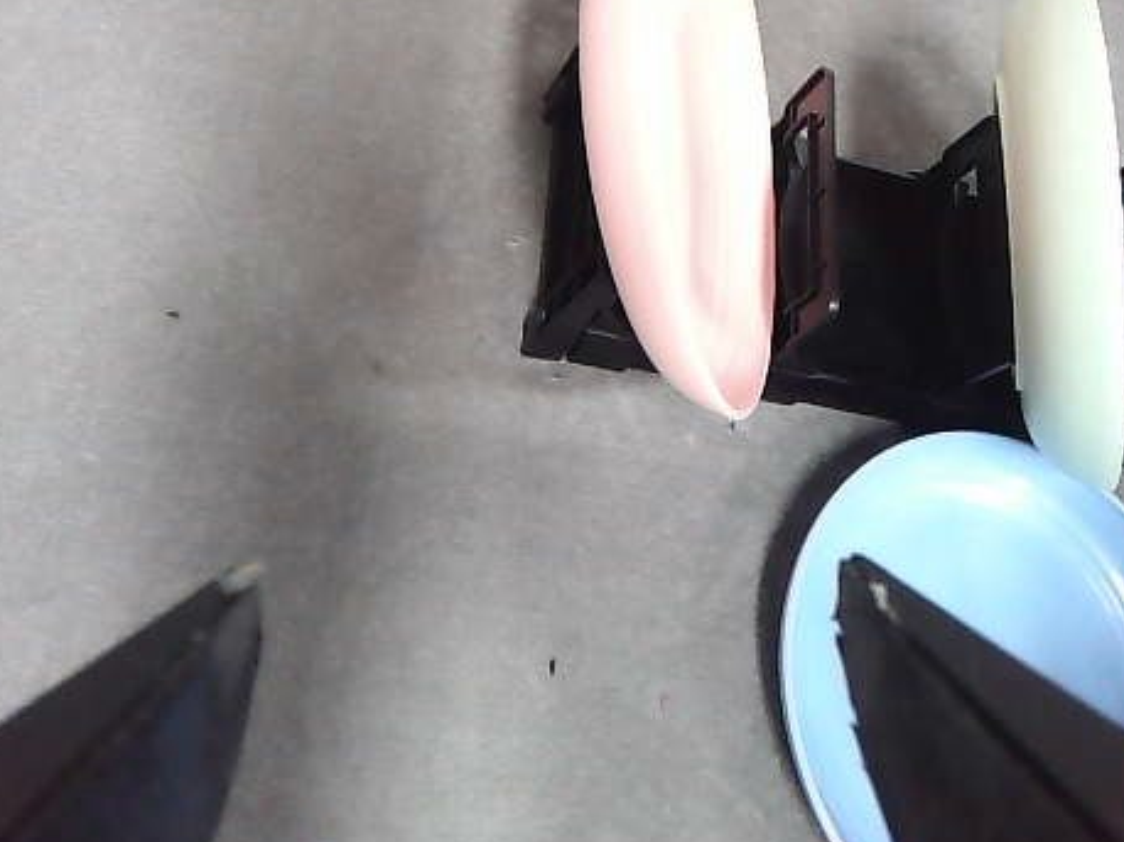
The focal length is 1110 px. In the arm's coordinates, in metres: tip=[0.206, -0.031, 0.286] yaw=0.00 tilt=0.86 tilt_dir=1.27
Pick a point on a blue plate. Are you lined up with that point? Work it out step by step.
Blue plate: pixel (1024, 597)
Where the gripper would land if lowered straight down: (281, 778)
Error right in the image ≈ 0.284 m
Error up in the image ≈ 0.072 m
Image right, in the arm's axes = (cos(yaw), sin(yaw)) = (cos(0.00), sin(0.00)) = (1.000, 0.000)
Image up, in the arm's axes = (-sin(yaw), cos(yaw)) = (0.000, 1.000)
Move = error right × image right + error up × image up = 0.284 × (1.000, 0.000) + 0.072 × (0.000, 1.000) = (0.284, 0.072) m
Goal = tip + move = (0.206, -0.031) + (0.284, 0.072) = (0.490, 0.041) m
Length of the move = √(0.284² + 0.072²) = 0.293 m
Lined up (within 0.02 m)? 0.293 ≥ 0.02, so no
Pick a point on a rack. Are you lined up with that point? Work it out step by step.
Rack: pixel (877, 281)
Where the gripper would land if lowered straight down: (281, 778)
Error right in the image ≈ 0.232 m
Error up in the image ≈ 0.204 m
Image right, in the arm's axes = (cos(yaw), sin(yaw)) = (cos(0.00), sin(0.00)) = (1.000, 0.000)
Image up, in the arm's axes = (-sin(yaw), cos(yaw)) = (0.000, 1.000)
Move = error right × image right + error up × image up = 0.232 × (1.000, 0.000) + 0.204 × (0.000, 1.000) = (0.232, 0.204) m
Goal = tip + move = (0.206, -0.031) + (0.232, 0.204) = (0.438, 0.173) m
Length of the move = √(0.232² + 0.204²) = 0.309 m
Lined up (within 0.02 m)? 0.309 ≥ 0.02, so no
